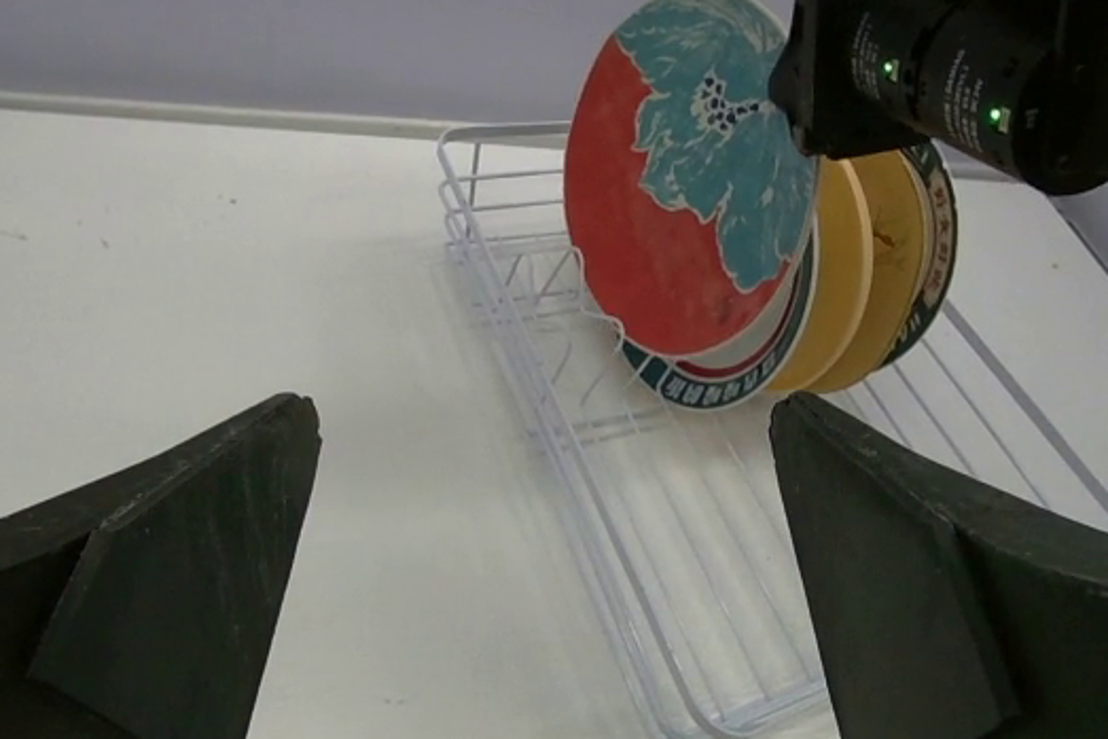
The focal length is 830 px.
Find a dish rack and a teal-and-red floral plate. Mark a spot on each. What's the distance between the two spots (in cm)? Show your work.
Dish rack: at (740, 718), depth ~ 45.6 cm
Teal-and-red floral plate: at (683, 178), depth ~ 47.3 cm
Offset across the image ~ 30.3 cm
Depth offset = 47.3 - 45.6 = 1.7 cm
Distance = sqrt(offset across the image**2 + depth offset**2) = sqrt(30.3**2 + 1.7**2) = 30.3 cm
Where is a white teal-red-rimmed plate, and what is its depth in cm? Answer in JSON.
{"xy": [715, 388], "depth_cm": 52.3}
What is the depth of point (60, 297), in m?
0.518
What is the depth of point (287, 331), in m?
0.544
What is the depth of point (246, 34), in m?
0.641
